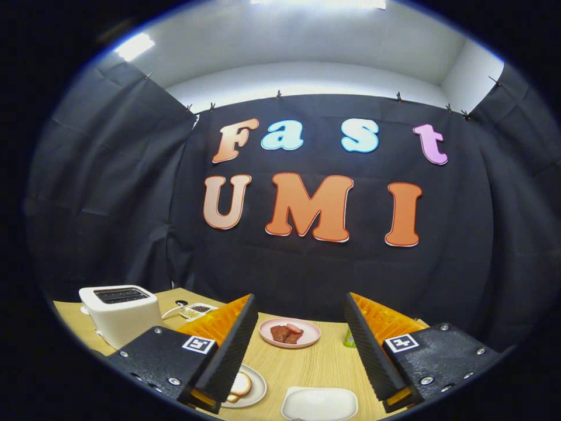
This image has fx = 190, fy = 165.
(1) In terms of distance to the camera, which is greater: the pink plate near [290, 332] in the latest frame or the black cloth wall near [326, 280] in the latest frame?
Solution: The black cloth wall
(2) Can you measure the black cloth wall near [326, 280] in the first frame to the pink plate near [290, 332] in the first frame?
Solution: 316mm
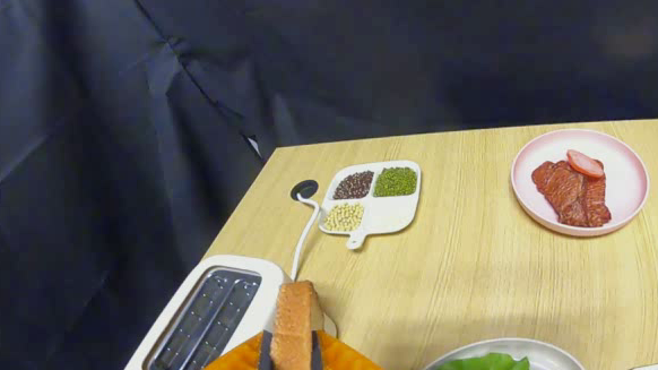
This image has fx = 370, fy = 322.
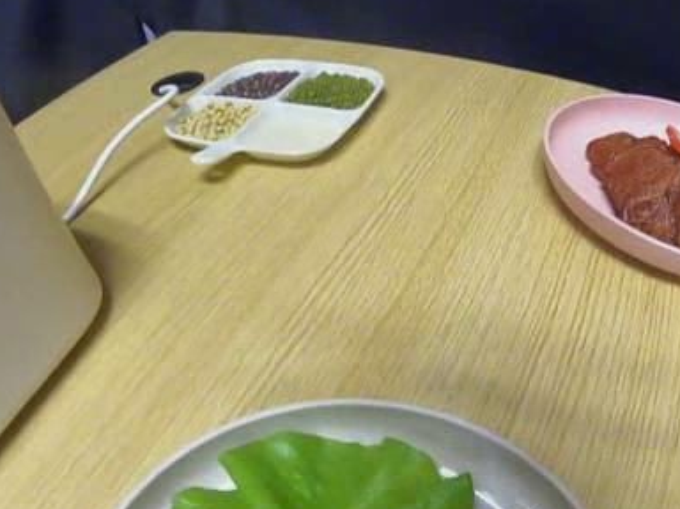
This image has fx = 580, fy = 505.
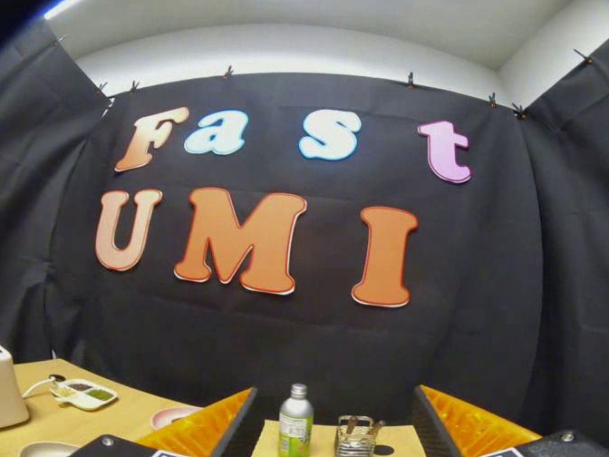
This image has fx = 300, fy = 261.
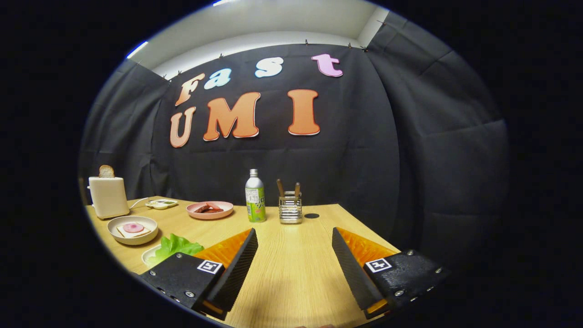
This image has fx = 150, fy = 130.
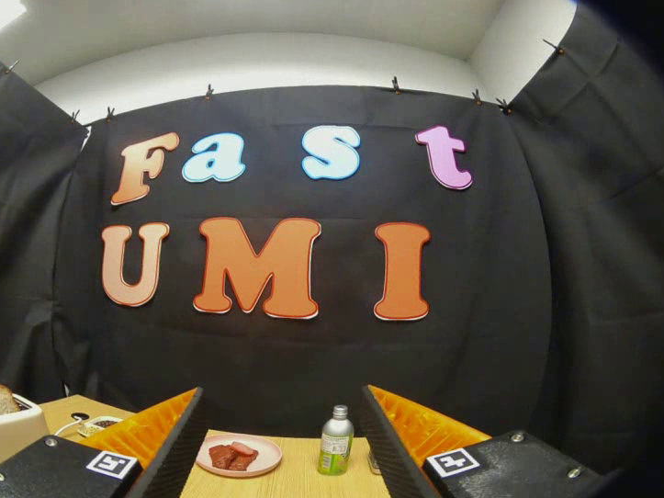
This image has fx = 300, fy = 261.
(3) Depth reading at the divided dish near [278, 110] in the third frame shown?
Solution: 458mm
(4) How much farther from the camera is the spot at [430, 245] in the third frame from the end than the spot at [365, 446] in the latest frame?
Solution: 203mm
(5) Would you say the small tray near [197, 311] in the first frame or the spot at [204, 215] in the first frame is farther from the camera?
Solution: The spot at [204, 215] in the first frame
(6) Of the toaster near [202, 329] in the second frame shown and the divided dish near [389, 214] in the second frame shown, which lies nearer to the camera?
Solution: The toaster
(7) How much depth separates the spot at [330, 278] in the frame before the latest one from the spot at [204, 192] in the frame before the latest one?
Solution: 627mm
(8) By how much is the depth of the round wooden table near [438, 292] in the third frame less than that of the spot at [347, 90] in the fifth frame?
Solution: 418mm
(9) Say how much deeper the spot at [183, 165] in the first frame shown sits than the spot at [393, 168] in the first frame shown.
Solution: 409mm
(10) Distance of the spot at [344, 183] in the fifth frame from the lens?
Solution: 748mm
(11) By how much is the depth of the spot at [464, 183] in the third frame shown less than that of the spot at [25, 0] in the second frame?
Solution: 166mm
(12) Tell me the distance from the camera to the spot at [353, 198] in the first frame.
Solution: 767mm
